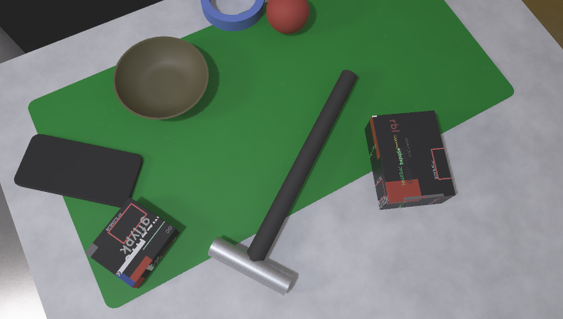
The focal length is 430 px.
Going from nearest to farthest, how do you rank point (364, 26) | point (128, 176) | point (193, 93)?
point (128, 176) < point (193, 93) < point (364, 26)

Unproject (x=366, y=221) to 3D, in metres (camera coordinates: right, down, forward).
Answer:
(0.117, 0.086, 0.587)

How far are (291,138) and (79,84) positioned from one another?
326 millimetres

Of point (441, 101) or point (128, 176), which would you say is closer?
point (128, 176)

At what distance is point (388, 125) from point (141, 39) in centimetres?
40.2

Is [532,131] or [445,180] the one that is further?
[532,131]

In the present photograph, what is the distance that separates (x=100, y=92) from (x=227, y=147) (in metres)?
0.209

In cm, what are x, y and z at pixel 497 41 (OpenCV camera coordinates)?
(35.2, -19.2, 69.2)

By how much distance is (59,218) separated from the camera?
1.880 ft

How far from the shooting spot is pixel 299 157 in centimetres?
58.7

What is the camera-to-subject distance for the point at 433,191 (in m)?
0.551

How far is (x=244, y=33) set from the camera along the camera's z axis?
2.221 ft

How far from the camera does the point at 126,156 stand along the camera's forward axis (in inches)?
23.39

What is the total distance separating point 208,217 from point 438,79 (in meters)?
0.409

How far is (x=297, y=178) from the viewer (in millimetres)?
575

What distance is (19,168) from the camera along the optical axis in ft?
1.913

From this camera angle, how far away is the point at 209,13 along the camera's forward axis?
0.658m
